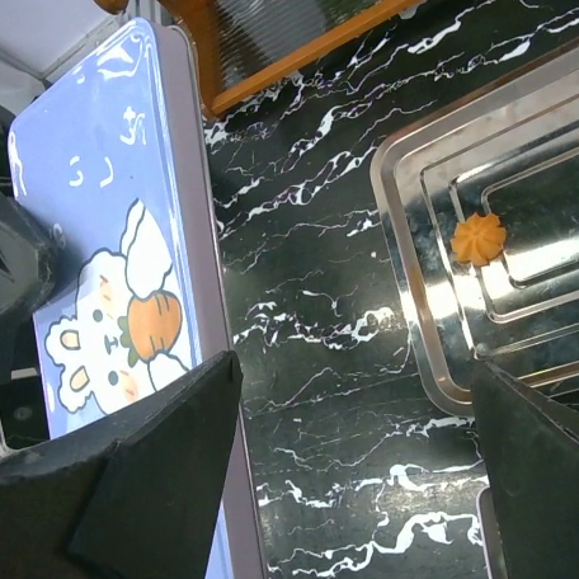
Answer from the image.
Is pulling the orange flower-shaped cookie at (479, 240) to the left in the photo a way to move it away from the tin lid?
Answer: No.
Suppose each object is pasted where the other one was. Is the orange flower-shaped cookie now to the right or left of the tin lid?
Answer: Left.
